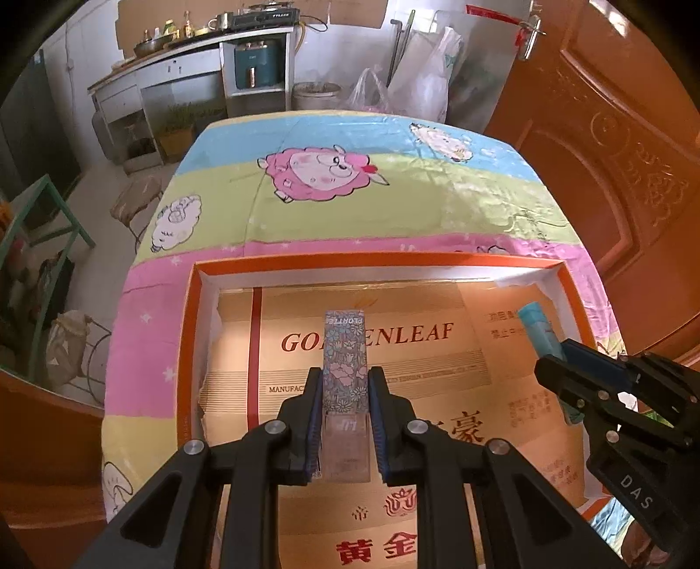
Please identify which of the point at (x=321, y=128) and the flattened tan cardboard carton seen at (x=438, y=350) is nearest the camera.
flattened tan cardboard carton seen at (x=438, y=350)
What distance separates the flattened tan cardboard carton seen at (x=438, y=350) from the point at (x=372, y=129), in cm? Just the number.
30.4
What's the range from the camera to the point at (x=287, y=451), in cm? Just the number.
6.9
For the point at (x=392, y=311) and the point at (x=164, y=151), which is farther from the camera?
point at (x=164, y=151)
